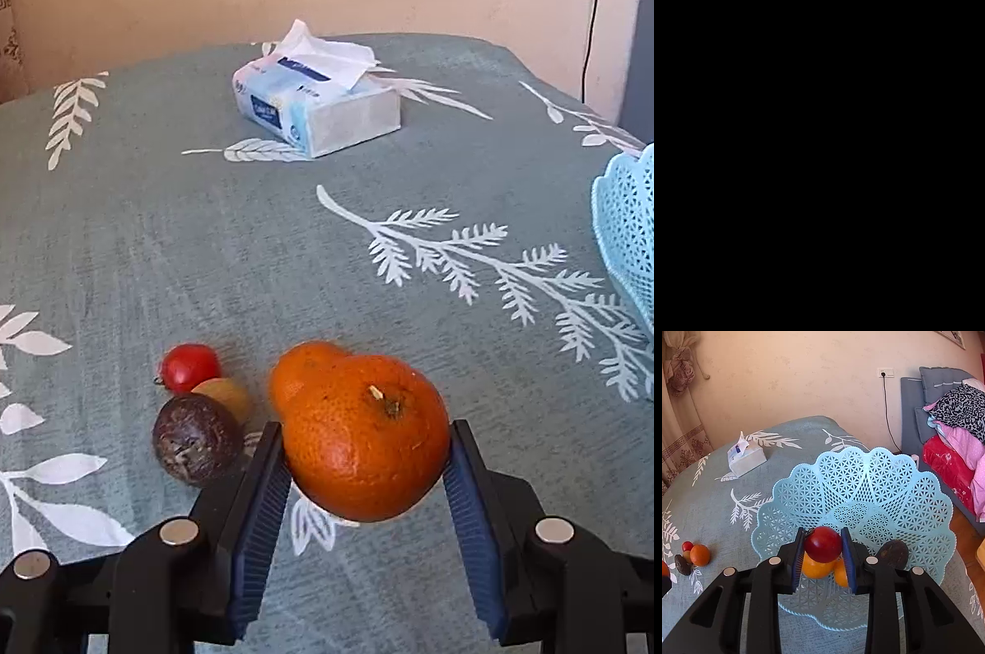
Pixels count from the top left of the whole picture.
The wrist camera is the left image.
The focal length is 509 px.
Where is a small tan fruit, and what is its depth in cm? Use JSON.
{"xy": [228, 396], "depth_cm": 20.3}
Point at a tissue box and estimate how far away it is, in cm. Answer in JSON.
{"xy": [318, 109], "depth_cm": 35.0}
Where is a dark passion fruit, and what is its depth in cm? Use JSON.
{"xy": [197, 438], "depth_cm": 17.8}
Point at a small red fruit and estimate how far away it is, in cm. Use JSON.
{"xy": [190, 365], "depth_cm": 21.3}
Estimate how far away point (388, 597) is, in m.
0.162
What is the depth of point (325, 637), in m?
0.150
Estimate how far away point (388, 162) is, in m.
0.368
